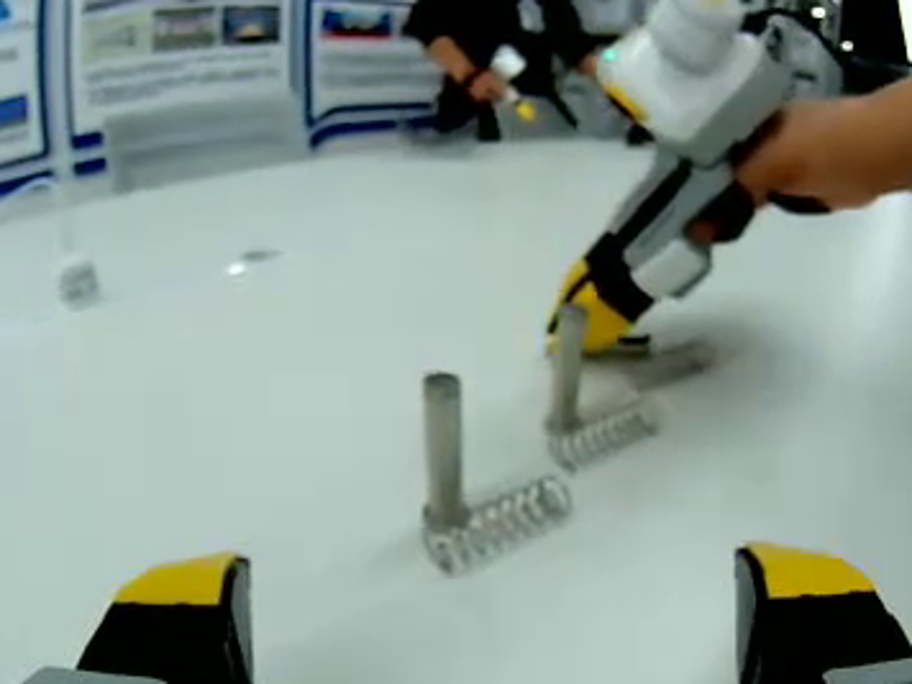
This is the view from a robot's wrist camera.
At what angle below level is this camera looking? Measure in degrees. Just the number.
27
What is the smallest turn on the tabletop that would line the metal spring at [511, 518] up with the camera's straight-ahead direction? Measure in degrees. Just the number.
58
